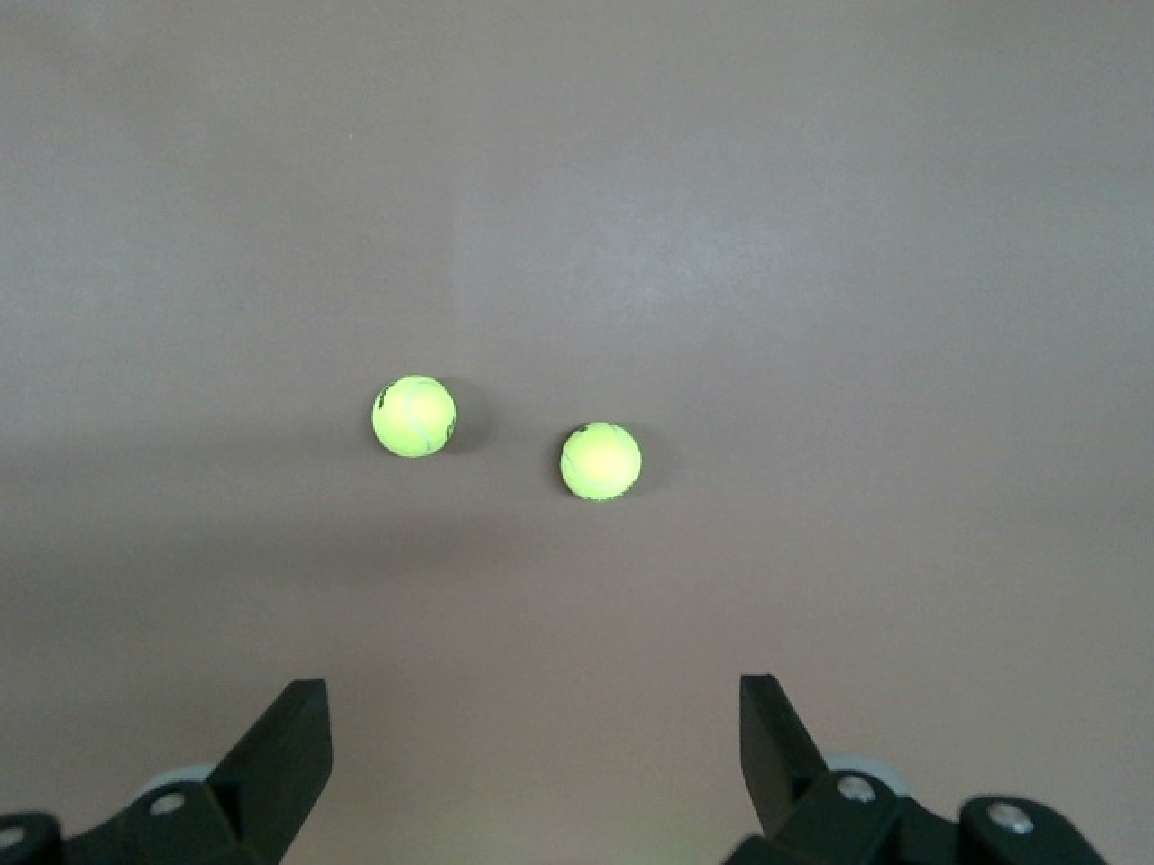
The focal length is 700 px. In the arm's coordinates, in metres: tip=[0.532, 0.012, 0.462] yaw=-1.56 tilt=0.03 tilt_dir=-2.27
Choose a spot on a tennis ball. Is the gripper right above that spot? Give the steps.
Tennis ball: pixel (415, 409)
Going straight down, the gripper lands at: (552, 432)
Gap right in the picture ≈ -0.106 m
Gap up in the picture ≈ 0.029 m
Picture right, in the arm's axes = (cos(yaw), sin(yaw)) = (cos(-1.56), sin(-1.56)) = (0.011, -1.000)
Picture up, in the arm's axes = (-sin(yaw), cos(yaw)) = (1.000, 0.011)
Move = gap right × picture right + gap up × picture up = -0.106 × (0.011, -1.000) + 0.029 × (1.000, 0.011) = (0.028, 0.106) m
New position = tip + move = (0.532, 0.012) + (0.028, 0.106) = (0.560, 0.118) m
Length of the move = √(0.028² + 0.106²) = 0.110 m
Lined up (within 0.02 m)? 0.110 ≥ 0.02, so no
